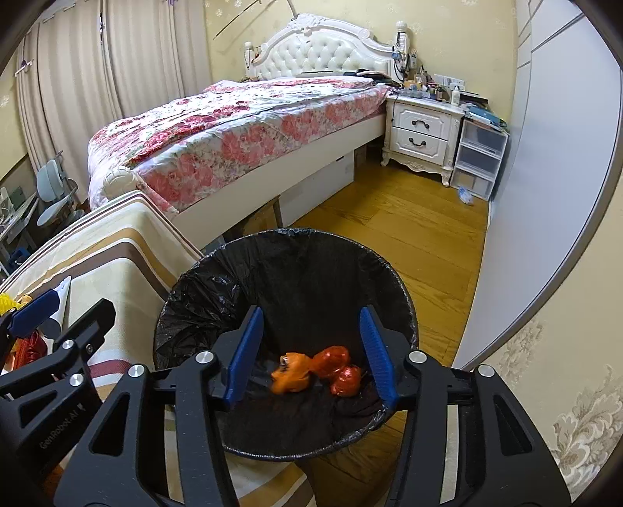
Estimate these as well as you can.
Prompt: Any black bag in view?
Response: Yes.

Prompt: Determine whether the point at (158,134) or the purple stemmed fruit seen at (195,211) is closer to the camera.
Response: The camera can't see the purple stemmed fruit from here.

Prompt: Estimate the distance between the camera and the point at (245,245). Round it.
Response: 31 centimeters.

